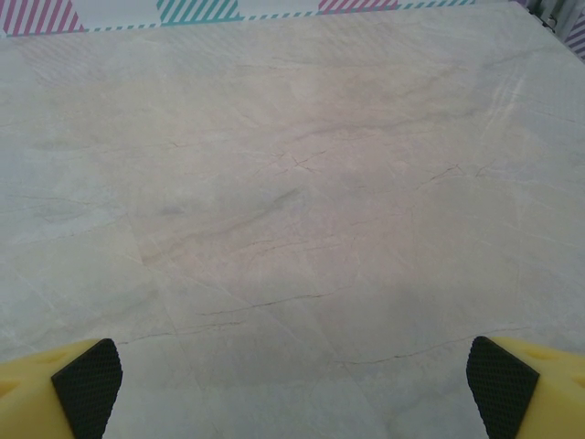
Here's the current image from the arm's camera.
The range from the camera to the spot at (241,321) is 0.167 metres.
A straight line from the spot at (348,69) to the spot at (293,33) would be 0.085 metres long.
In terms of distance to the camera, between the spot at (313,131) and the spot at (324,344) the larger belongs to the spot at (313,131).
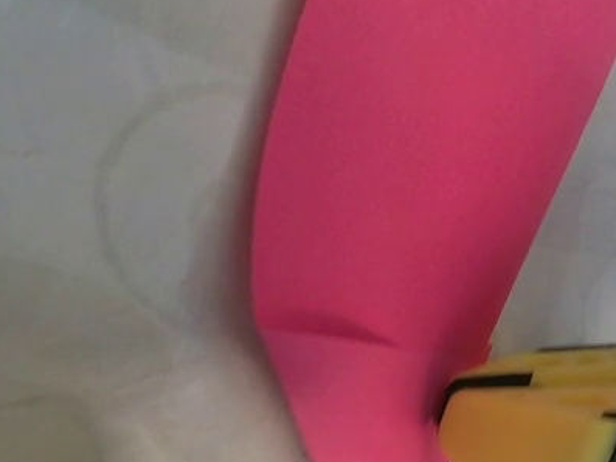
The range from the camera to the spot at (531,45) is 0.156 metres.
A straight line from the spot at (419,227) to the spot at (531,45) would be 0.057 metres long.
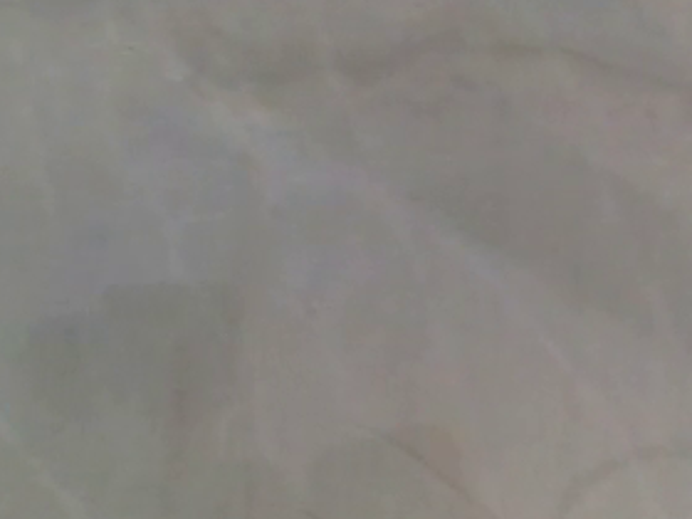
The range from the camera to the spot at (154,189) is 0.155 metres.
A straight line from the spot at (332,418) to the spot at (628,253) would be 0.060 metres long.
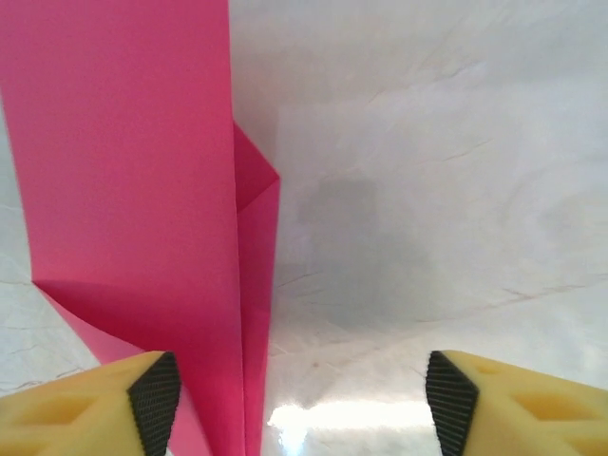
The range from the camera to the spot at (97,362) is 0.143 metres.
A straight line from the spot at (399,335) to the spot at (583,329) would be 0.061 metres long.
